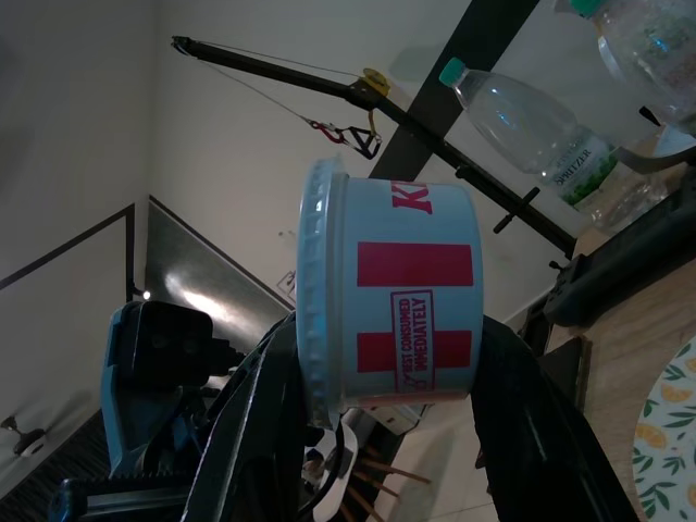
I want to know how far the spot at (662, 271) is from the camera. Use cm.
39.2 cm from the camera.
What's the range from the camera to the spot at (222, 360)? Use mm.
Looks like 215 mm.
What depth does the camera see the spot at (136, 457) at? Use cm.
Roughly 16.6 cm from the viewpoint.
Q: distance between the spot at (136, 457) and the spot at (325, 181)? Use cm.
It comes to 14.3 cm.
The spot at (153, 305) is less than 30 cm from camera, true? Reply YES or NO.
YES
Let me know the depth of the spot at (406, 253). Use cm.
It's about 8.4 cm away.
